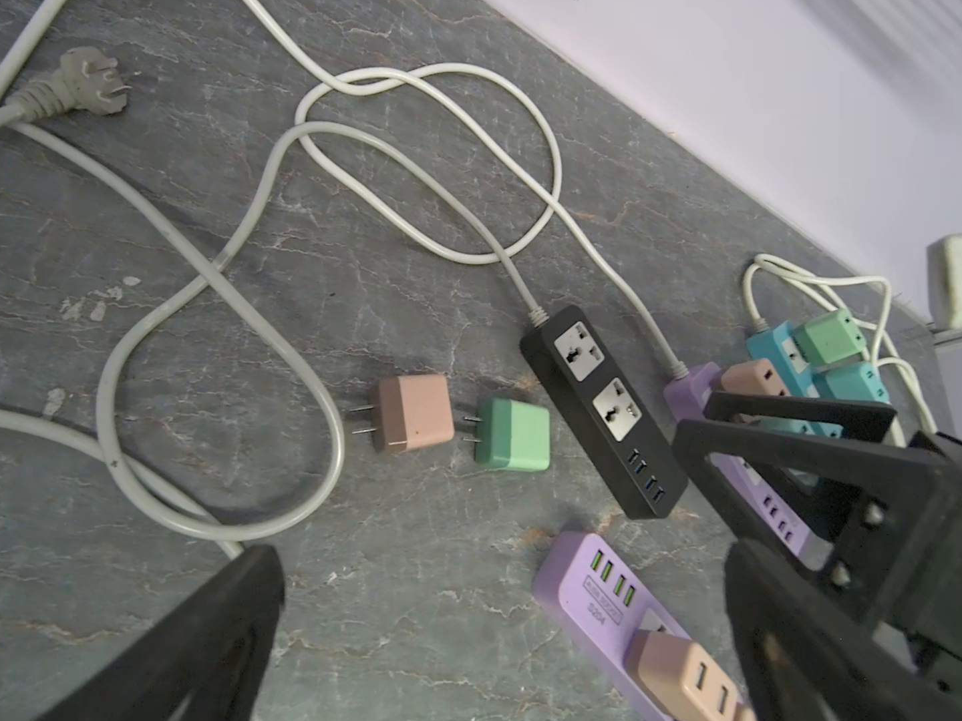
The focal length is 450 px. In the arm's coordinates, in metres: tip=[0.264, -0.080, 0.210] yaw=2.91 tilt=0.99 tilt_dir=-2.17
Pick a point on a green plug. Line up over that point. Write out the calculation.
Green plug: at (510, 429)
Going straight down, the gripper lands at: (322, 553)
Error right in the picture ≈ 0.104 m
Error up in the picture ≈ 0.067 m
Picture right, in the arm's axes = (cos(yaw), sin(yaw)) = (cos(2.91), sin(2.91)) = (-0.973, 0.230)
Picture up, in the arm's axes = (-sin(yaw), cos(yaw)) = (-0.230, -0.973)
Move = error right × picture right + error up × picture up = 0.104 × (-0.973, 0.230) + 0.067 × (-0.230, -0.973) = (-0.117, -0.041) m
Target = tip + move = (0.264, -0.080) + (-0.117, -0.041) = (0.147, -0.121) m
Distance to move = √((-0.117)² + (-0.041)²) = 0.124 m
Lined up before the move (within 0.02 m)? 0.124 ≥ 0.02, so no
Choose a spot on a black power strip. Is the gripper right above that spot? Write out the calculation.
Black power strip: at (581, 376)
Going straight down, the gripper lands at: (322, 553)
Error right in the picture ≈ 0.163 m
Error up in the picture ≈ 0.107 m
Picture right, in the arm's axes = (cos(yaw), sin(yaw)) = (cos(2.91), sin(2.91)) = (-0.973, 0.230)
Picture up, in the arm's axes = (-sin(yaw), cos(yaw)) = (-0.230, -0.973)
Move = error right × picture right + error up × picture up = 0.163 × (-0.973, 0.230) + 0.107 × (-0.230, -0.973) = (-0.183, -0.067) m
Target = tip + move = (0.264, -0.080) + (-0.183, -0.067) = (0.081, -0.147) m
Distance to move = √((-0.183)² + (-0.067)²) = 0.195 m
Lined up (within 0.02 m)? 0.195 ≥ 0.02, so no
